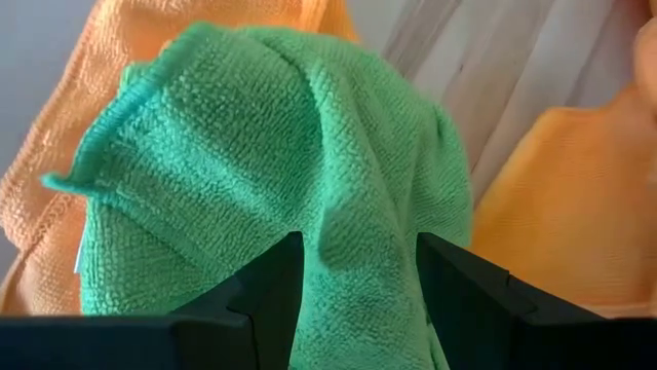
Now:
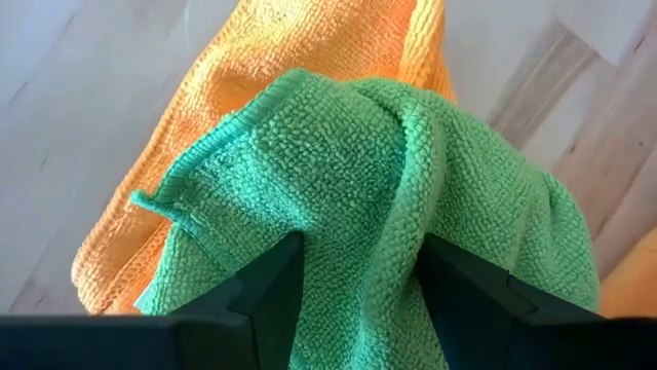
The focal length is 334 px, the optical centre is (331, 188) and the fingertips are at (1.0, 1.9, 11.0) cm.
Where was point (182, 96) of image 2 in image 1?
[91, 30]
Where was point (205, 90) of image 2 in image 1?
[114, 23]
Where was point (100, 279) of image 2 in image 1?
[26, 214]
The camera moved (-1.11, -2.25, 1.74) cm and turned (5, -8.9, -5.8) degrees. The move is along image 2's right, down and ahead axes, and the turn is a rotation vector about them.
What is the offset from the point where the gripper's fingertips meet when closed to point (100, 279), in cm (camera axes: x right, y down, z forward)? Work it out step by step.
Same point in image 1: (26, 214)
Lens distortion: small
Corrected for the turn = (26, 214) rotated by (-5, 8.9, 5.8) degrees = (106, 214)
Disparity in y = 214 - 279 = -65 px
Pixels from centre = 214 - 188 = 26 px
Depth = (focal length · move down - pixels from centre · move ahead) / disparity = (334 · (-2.25) - 26 · 1.74) / (-65) = (-751.5 - 45.24) / (-65) = -796.74 / (-65) = 12.3 cm
Right of the camera = (x - centre x) · depth / focal length = (100 - 331) · 12.3 / 334 = -8.5 cm
Down from the camera = (y - centre y) · depth / focal length = (279 - 188) · 12.3 / 334 = 3.4 cm
From the fingertips = (right, down, depth) - fingertips = (-8.5, 3.4, 12.3) - (1.0, 1.9, 11.0) = (-9.5, 1.5, 1.3) cm
Between the fingers? no
